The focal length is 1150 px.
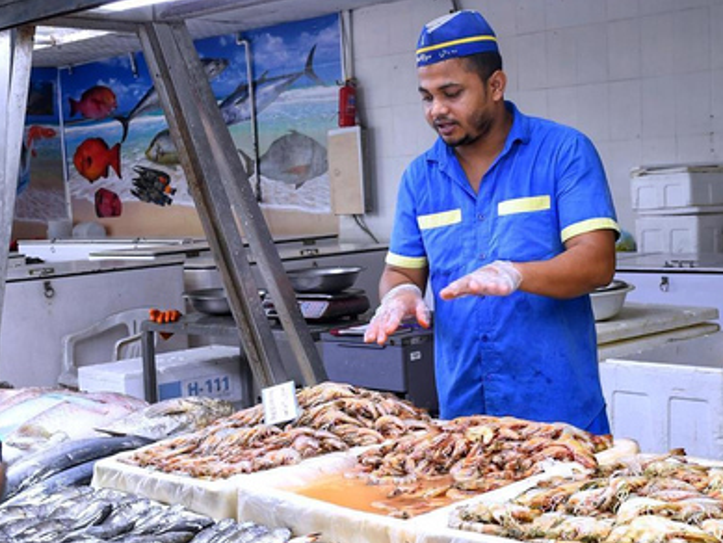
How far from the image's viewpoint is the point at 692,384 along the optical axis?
462 cm

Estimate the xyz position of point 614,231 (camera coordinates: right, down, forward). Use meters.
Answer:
(0.75, -0.12, 3.46)

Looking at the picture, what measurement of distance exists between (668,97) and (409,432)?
7181 millimetres

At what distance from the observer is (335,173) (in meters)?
12.0

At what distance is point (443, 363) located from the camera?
12.4 ft

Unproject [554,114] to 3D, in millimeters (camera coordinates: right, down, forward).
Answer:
(1733, -1405, 10487)

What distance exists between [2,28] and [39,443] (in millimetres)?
1451

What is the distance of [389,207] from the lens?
11.9 metres

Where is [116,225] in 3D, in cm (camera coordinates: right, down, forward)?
(-332, -61, 1543)

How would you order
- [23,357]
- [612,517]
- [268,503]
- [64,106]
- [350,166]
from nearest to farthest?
[612,517] < [268,503] < [23,357] < [350,166] < [64,106]

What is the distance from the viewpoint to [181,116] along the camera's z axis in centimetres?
342

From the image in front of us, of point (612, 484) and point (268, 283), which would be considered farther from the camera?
point (268, 283)

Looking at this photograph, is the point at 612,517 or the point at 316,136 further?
the point at 316,136

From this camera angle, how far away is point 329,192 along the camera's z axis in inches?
490

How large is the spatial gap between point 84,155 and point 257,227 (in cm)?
1279

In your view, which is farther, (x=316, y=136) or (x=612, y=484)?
(x=316, y=136)

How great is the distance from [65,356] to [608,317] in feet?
10.1

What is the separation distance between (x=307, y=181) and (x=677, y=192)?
535 centimetres

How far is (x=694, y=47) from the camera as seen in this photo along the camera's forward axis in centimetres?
944

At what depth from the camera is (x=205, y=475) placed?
9.52ft

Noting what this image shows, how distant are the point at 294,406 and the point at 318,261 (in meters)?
4.84

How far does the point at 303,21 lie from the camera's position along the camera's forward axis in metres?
12.5

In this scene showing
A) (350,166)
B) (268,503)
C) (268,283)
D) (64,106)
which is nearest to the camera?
(268,503)
